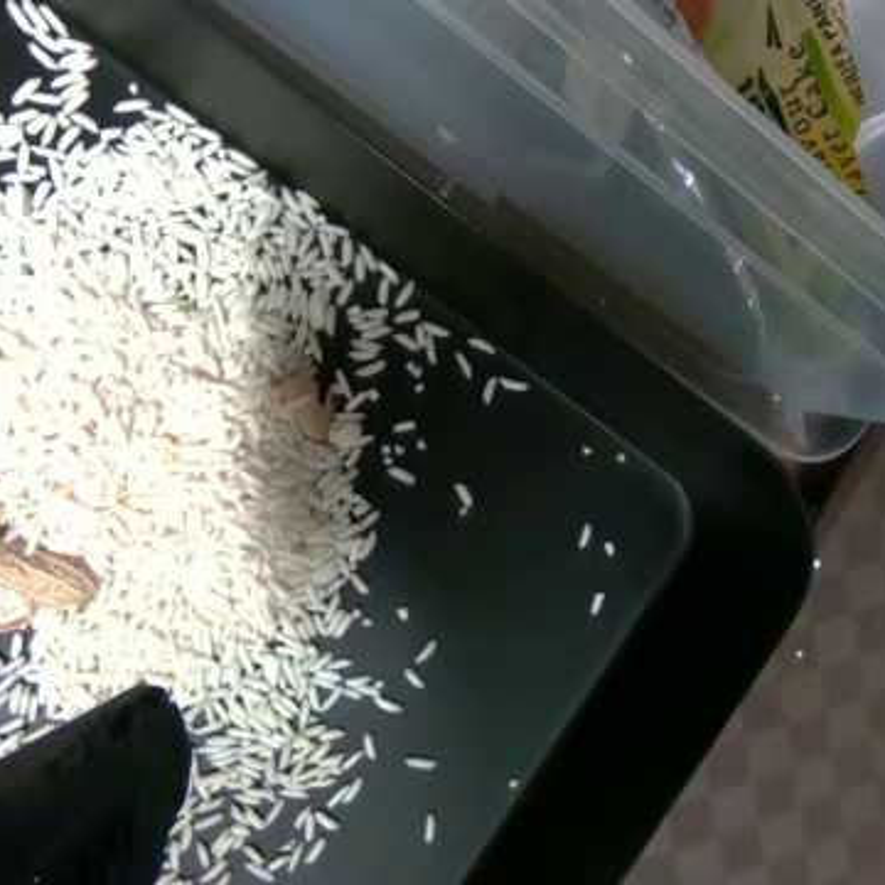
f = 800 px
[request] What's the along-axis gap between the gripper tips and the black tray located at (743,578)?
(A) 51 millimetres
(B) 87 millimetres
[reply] B
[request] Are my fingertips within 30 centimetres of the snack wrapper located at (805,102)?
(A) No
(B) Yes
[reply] B
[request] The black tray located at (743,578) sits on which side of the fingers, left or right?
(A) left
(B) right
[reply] B
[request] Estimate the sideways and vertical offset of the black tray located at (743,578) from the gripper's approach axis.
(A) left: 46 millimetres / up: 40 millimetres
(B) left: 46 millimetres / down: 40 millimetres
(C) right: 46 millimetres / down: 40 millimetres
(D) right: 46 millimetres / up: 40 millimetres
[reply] C
